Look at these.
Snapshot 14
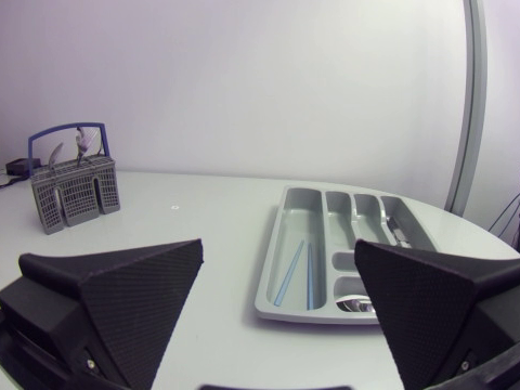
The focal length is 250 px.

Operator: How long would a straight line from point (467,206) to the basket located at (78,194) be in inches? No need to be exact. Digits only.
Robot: 52
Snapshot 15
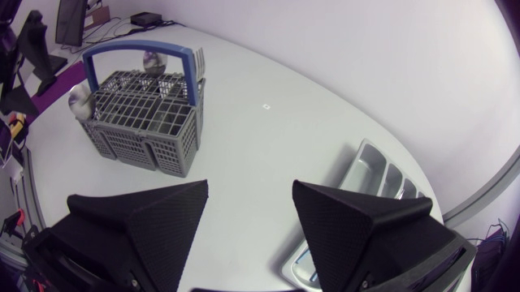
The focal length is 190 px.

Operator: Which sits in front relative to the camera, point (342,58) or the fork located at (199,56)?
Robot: fork located at (199,56)
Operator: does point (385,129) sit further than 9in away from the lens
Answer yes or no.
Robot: Yes.
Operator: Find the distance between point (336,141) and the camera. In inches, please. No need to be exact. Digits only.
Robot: 18
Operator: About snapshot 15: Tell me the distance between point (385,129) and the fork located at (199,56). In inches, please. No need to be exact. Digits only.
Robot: 25
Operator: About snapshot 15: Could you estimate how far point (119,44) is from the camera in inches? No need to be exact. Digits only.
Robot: 7
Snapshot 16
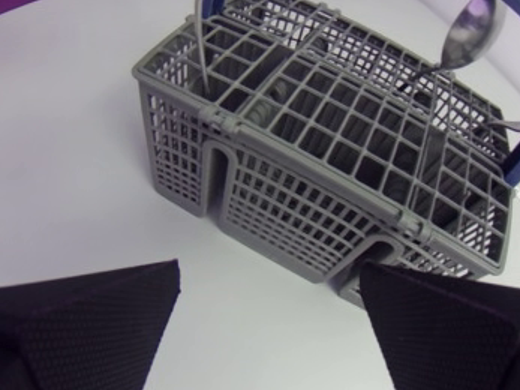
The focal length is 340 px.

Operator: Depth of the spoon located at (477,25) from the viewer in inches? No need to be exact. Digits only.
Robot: 5
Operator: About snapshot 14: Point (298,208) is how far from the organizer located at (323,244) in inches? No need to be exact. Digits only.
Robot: 8
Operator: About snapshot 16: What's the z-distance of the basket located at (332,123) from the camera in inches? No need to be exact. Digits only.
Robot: 7
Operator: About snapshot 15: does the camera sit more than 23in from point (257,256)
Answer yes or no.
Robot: No.
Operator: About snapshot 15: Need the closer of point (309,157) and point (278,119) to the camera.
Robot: point (309,157)
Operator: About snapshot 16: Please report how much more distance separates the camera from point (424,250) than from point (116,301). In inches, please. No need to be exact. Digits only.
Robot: 3
